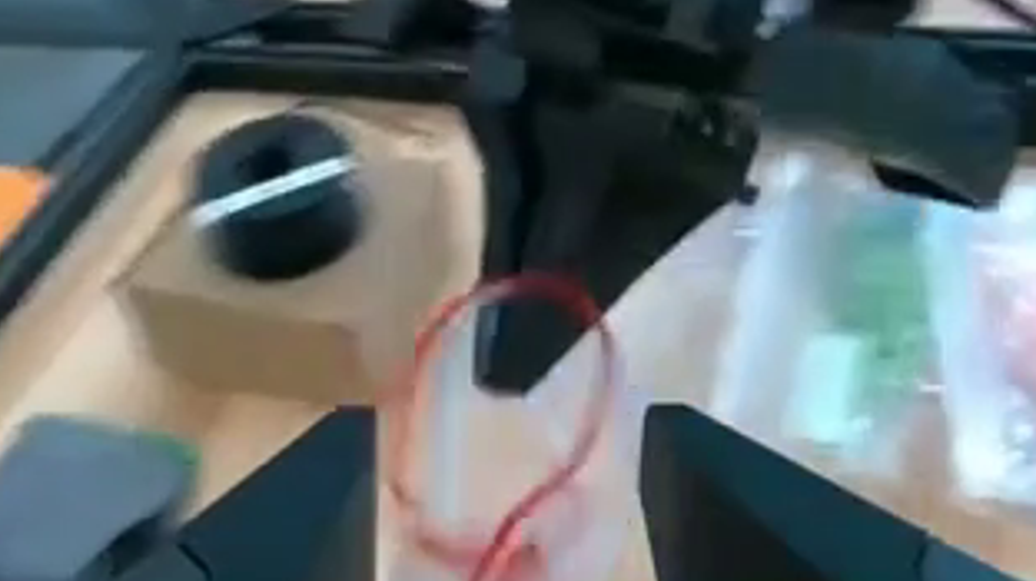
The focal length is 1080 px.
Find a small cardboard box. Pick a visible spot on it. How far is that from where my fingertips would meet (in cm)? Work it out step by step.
Where the fingertips would meet: at (522, 462), depth ~ 11.0 cm
Small cardboard box: at (307, 336), depth ~ 41.4 cm
Forward = object depth - fingertip depth = 41.4 - 11.0 = 30.4 cm
Right of the fingertips ~ -5.4 cm
Down from the fingertips ~ 0.5 cm
Total distance = sqrt(forward**2 + right**2 + down**2) = sqrt(30.4**2 + (-5.4)**2 + 0.5**2) = 30.9 cm
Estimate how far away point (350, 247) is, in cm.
43.2
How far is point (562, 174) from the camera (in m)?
0.255
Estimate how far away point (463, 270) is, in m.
0.493
